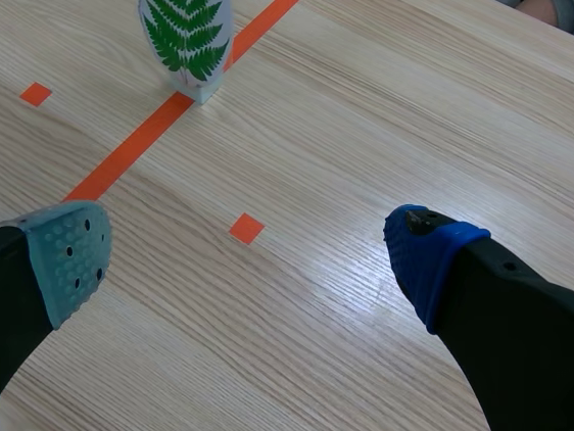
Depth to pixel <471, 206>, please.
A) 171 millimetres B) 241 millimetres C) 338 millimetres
C) 338 millimetres
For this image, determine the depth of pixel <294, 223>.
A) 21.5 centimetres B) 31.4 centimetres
B) 31.4 centimetres
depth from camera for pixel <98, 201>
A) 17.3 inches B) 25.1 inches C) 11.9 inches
C) 11.9 inches
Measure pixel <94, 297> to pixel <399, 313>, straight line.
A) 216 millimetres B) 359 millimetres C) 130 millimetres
A) 216 millimetres
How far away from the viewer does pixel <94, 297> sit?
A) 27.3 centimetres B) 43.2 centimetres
A) 27.3 centimetres
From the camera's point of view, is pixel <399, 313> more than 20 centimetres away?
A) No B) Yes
B) Yes
